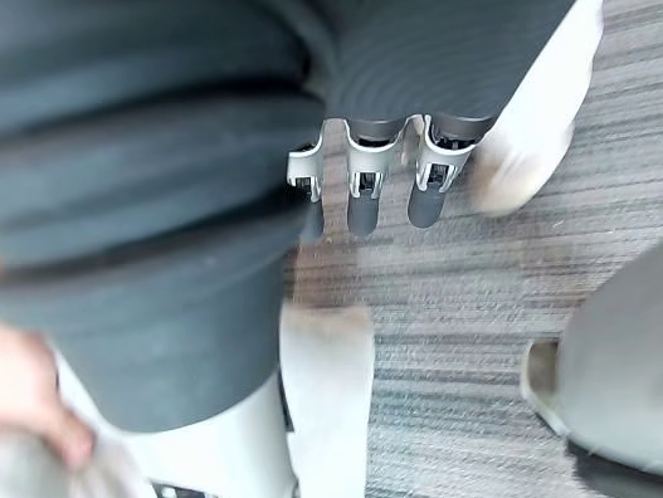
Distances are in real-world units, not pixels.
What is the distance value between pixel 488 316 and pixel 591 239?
6.01 inches

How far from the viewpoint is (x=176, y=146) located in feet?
0.146

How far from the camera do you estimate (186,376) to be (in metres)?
0.055

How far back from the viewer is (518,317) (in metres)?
0.462

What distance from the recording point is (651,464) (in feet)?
0.343

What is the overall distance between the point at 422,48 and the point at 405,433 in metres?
0.491

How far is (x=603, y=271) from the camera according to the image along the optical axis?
0.442 meters

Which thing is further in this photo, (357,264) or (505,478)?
(357,264)

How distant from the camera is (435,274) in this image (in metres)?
0.523

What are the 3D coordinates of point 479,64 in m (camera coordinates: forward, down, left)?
(0.074, -0.036, -0.029)

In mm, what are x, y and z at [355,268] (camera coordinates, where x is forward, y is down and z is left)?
(577, 30, -37)

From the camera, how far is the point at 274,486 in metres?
0.065

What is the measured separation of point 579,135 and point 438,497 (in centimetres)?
49.2

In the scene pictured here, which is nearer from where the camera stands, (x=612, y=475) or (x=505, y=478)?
(x=612, y=475)

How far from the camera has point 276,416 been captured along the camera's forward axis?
65mm

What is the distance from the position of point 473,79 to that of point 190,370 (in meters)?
0.076

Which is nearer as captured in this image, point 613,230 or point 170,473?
point 170,473

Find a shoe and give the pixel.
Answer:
(513, 175)
